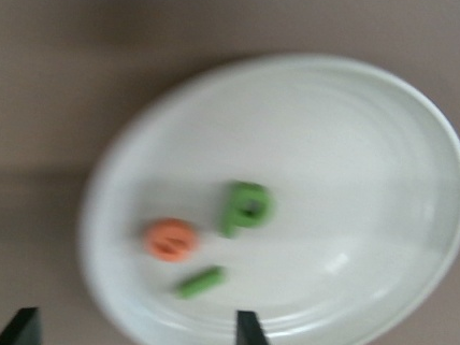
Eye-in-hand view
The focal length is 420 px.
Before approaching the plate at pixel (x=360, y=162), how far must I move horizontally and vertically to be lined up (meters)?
right: 0.113, up: 0.059
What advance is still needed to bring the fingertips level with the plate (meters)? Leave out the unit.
0.061
